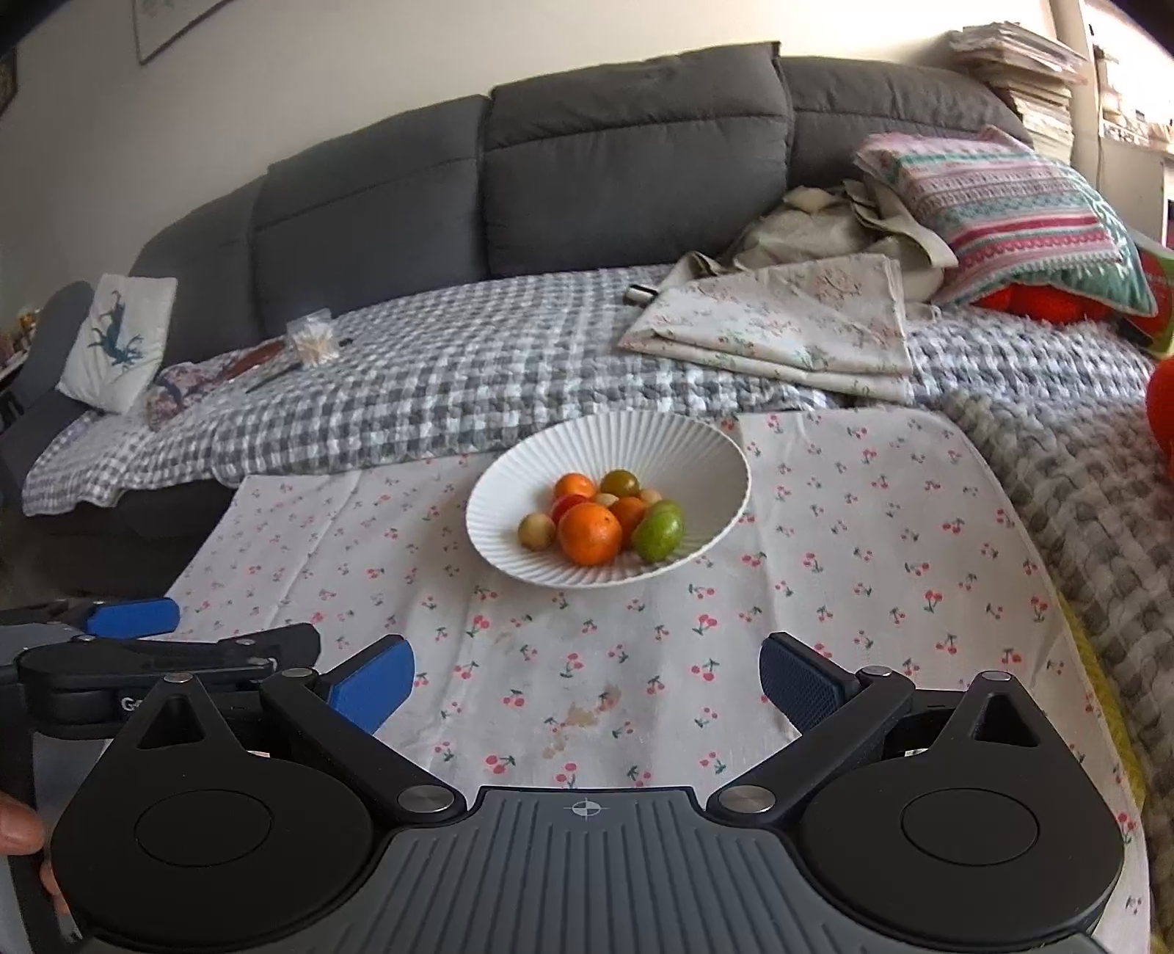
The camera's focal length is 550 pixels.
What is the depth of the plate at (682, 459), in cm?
40.7
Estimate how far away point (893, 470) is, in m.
0.400
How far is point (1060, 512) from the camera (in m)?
0.282
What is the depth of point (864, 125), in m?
0.728
